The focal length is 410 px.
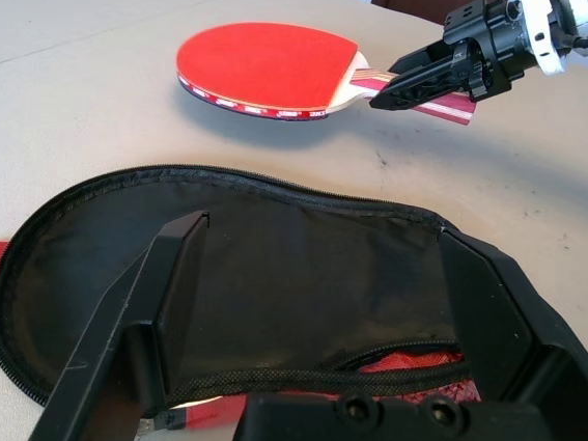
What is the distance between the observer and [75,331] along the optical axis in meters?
0.20

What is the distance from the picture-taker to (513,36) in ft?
0.87

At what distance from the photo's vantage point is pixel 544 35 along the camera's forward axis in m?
0.25

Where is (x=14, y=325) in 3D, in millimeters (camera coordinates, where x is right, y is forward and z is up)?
(-135, 195, -51)

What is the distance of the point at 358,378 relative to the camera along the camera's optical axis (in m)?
0.19

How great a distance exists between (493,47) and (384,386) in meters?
0.23

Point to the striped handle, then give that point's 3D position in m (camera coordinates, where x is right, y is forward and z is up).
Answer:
(455, 109), at (0.124, 0.315, 0.086)

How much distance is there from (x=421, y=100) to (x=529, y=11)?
0.09 m

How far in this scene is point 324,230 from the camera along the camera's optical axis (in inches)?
10.44

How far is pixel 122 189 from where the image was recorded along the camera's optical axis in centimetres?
27.1

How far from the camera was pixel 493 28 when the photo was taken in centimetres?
27.2

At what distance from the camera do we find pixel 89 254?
0.23m

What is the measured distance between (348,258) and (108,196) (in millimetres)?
160

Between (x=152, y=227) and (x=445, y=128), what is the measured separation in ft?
0.96

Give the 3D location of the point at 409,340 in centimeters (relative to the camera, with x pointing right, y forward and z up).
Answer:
(5.9, 21.2, -6.2)
